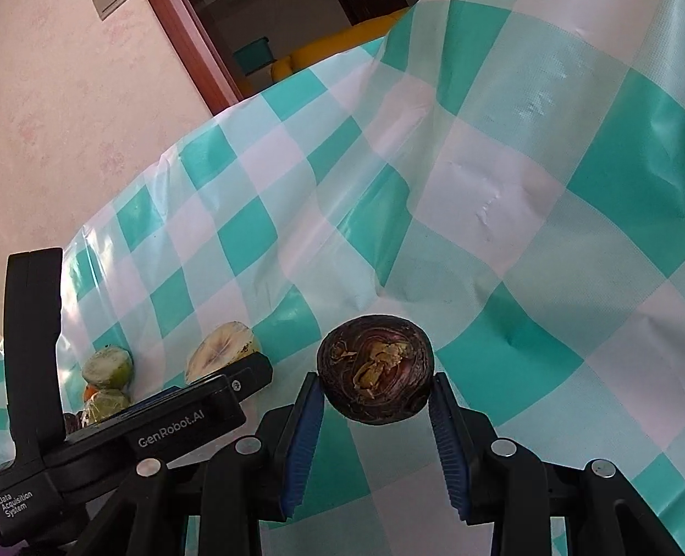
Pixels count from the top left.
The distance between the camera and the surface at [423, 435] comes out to 5 inches.
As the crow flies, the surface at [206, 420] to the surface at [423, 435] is 4 inches.
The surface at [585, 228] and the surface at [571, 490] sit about 4 inches from each other.
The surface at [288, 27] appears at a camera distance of 131 inches.
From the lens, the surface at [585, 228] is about 4 inches away.
